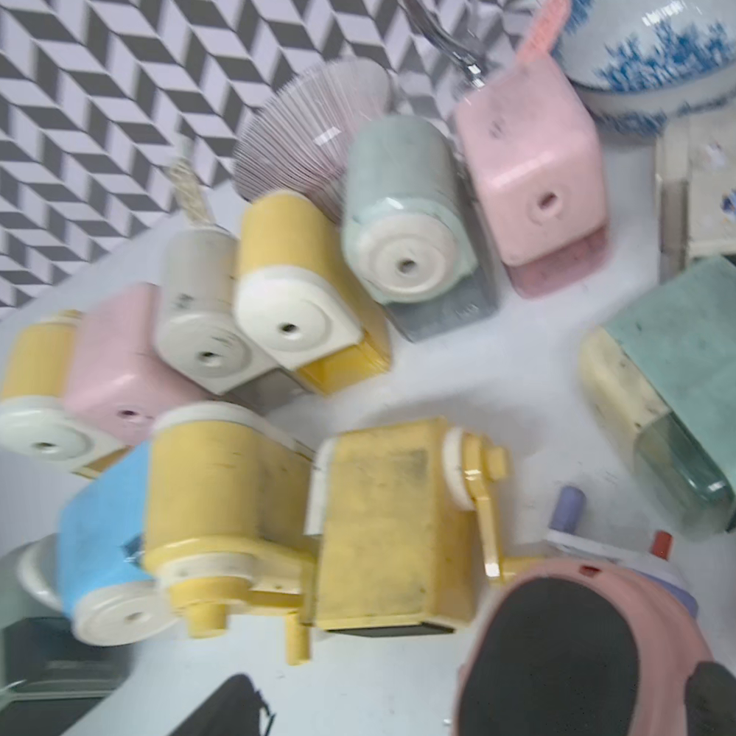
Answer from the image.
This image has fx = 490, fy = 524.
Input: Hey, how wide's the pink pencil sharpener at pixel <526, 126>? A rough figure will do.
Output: 5 cm wide.
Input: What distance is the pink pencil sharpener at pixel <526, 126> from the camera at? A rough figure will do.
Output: 21 cm from the camera.
